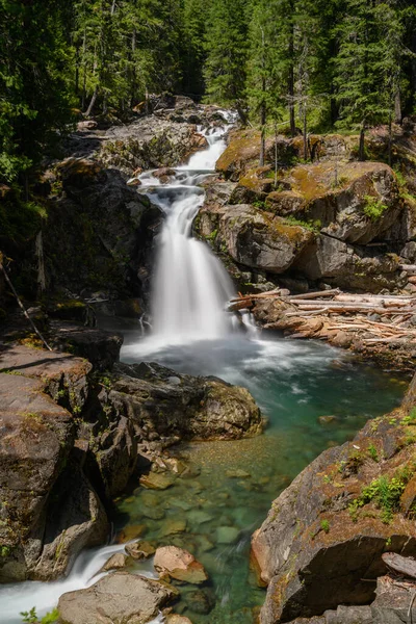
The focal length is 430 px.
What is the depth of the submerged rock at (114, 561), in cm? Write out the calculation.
Endpoints: (101, 569), (127, 563)
True size ≈ 40.0 cm
Apparent size = √((127 - 101)² + (569 - 563)²) = 27 px
Depth = focal length · true size / apparent size = 430 · 40.0 / 27 = 637.0 cm
